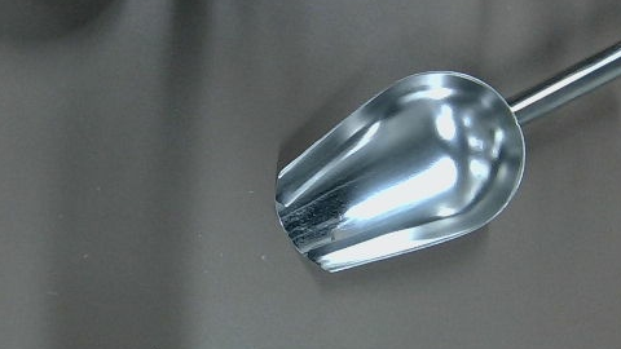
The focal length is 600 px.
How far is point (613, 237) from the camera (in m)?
0.376
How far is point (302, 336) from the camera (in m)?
0.380
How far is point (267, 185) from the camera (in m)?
0.381
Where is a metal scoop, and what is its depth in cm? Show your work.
Location: (422, 164)
Endpoints: (453, 73), (495, 215)
Size in the image = √((495 − 453)² + (215 − 73)²) = 148 px
Actual size ≈ 8.5 cm
Distance = focal length × actual size ÷ size in the image = 600 × 8.5 ÷ 148 = 34.5 cm
